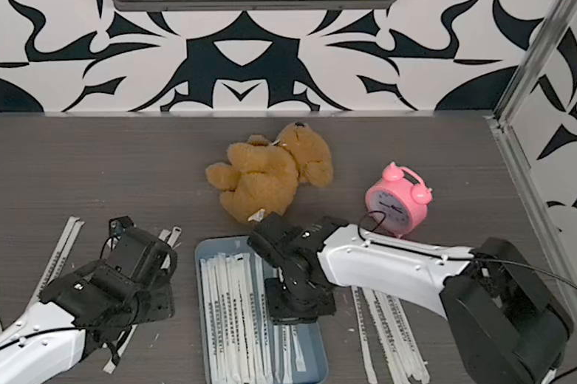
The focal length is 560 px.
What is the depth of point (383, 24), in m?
1.11
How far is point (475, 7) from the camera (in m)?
1.08
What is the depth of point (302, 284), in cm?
70.8
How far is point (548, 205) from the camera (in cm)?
113.8
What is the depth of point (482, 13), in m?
1.09
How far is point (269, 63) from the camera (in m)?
1.18
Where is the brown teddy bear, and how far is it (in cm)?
(259, 180), 97.3 cm
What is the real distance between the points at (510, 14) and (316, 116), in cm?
43.1
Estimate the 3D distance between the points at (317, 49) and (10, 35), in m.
0.62
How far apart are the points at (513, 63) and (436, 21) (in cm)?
21.0
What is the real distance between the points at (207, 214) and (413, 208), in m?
0.37
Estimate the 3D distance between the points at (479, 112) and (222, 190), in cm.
64.6
